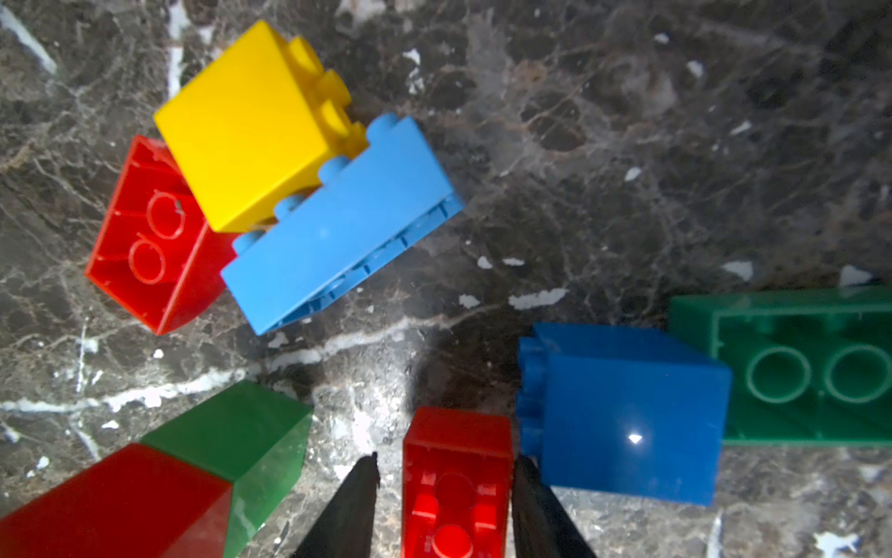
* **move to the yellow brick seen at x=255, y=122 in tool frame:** Left by 5 cm, then up by 9 cm, then forward by 2 cm.
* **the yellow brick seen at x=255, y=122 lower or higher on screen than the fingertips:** Higher.
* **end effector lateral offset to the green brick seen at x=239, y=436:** Left by 6 cm.
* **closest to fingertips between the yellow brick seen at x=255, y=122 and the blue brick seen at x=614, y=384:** The blue brick.
